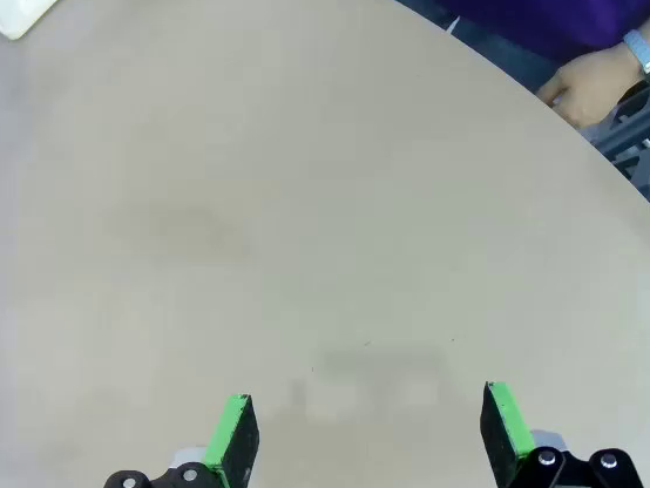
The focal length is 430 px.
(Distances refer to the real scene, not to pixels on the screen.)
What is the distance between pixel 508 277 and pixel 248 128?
0.712 ft

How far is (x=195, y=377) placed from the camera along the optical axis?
0.845ft

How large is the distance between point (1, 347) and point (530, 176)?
17.06 inches

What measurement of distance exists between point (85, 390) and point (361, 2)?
0.381 metres

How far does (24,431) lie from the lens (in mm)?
237

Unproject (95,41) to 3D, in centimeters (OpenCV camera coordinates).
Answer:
(-20.6, -18.3, 31.2)

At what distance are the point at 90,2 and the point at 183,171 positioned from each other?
0.228 metres

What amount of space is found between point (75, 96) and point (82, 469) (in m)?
0.291

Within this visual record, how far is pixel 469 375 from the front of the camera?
26.8 centimetres

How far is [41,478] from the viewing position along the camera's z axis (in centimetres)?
23.0

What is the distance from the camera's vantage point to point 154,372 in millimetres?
256

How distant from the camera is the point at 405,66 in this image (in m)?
0.319

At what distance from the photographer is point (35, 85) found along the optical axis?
299 mm

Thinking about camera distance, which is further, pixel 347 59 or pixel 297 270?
pixel 347 59

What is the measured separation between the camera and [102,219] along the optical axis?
0.277 m

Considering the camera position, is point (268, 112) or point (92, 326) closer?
point (92, 326)

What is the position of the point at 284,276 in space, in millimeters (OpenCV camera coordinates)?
(-27, 21, 276)

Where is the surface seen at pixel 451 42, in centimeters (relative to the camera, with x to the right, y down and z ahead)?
(10.8, -17.6, 32.9)

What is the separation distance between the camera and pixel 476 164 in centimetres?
30.3

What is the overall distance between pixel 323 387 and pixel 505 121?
249 millimetres
